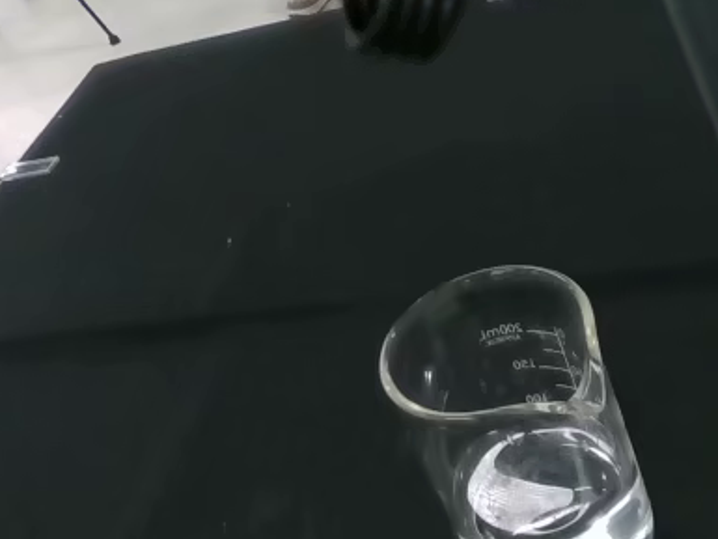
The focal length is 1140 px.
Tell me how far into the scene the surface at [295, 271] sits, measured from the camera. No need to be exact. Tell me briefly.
I'd say 58 cm.
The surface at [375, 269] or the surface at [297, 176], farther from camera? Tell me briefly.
The surface at [297, 176], by depth.
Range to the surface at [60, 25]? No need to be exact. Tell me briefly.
Looks like 322 cm.
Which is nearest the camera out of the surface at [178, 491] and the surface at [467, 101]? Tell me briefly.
That's the surface at [178, 491].
